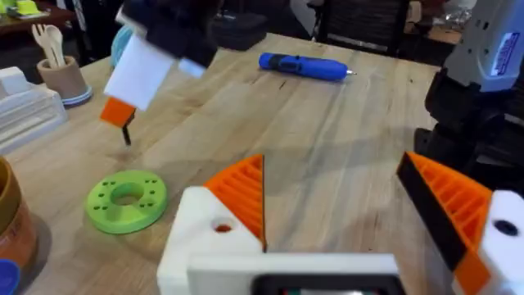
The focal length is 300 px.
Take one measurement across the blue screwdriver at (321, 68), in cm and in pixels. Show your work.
True size: about 24.0 cm
Edges: (260, 59), (355, 74)
Apparent size = sqrt((355 - 260)^2 + (74 - 59)^2) = 96 px
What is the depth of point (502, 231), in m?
0.111
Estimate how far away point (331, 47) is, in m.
0.891
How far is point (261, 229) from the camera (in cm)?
11.3
